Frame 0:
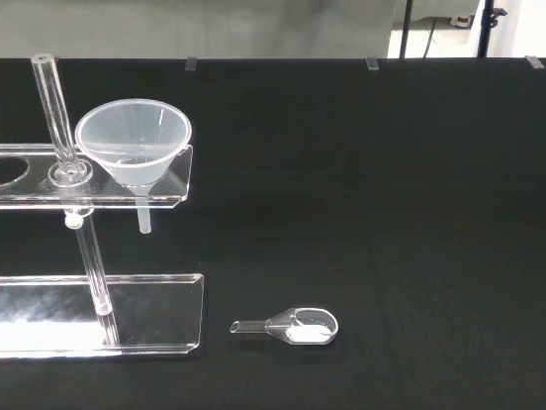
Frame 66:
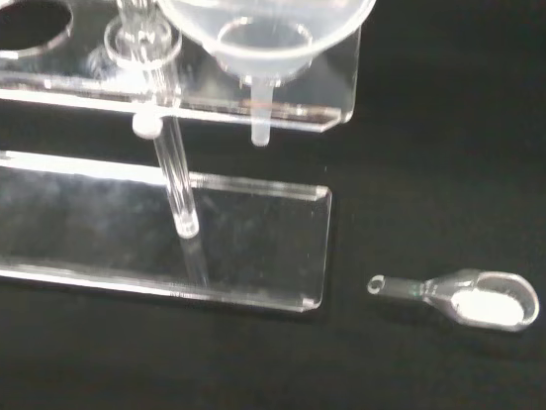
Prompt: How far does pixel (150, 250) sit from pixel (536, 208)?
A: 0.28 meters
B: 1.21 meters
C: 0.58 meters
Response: A

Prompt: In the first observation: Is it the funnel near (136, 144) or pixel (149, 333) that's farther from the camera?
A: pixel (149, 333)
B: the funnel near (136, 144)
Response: A

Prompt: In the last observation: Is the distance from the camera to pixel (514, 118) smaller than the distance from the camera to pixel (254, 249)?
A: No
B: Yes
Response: A

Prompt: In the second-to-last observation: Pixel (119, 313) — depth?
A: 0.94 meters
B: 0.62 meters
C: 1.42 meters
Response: B

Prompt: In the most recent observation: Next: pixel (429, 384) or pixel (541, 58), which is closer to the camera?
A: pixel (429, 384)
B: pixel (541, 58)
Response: A

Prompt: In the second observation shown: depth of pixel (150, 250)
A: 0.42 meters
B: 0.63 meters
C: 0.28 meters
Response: A

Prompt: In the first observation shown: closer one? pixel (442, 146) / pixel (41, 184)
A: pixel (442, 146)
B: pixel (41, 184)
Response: B

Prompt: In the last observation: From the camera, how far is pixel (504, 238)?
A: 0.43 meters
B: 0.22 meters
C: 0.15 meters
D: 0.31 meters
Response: A

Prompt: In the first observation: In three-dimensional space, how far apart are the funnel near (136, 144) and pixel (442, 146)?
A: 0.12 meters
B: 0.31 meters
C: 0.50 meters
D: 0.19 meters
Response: C

